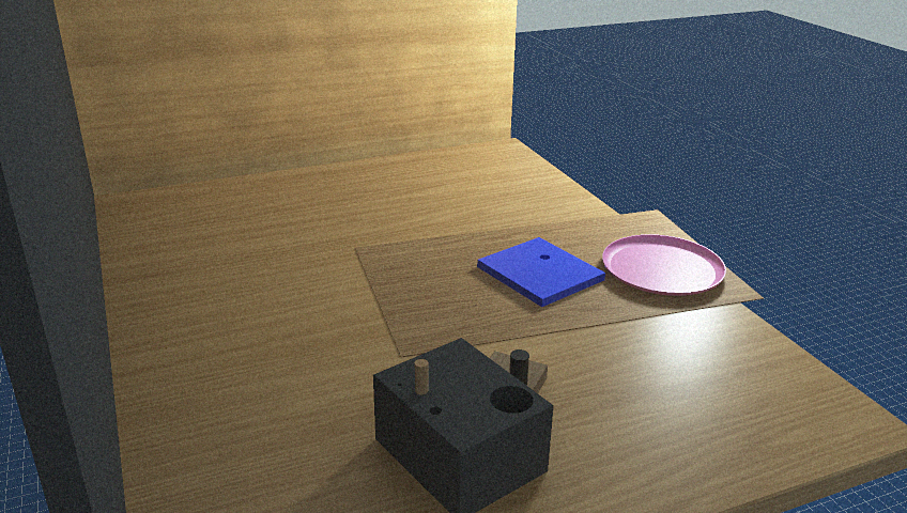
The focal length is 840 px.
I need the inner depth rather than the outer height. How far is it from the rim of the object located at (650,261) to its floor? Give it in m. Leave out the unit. 0.009
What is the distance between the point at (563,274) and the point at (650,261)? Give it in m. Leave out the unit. 0.134
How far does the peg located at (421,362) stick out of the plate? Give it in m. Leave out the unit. 0.030
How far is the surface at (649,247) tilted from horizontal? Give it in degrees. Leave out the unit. 3
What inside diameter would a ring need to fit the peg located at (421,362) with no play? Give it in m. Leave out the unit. 0.012
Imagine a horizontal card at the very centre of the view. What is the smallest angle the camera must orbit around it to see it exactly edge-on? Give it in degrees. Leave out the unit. 28
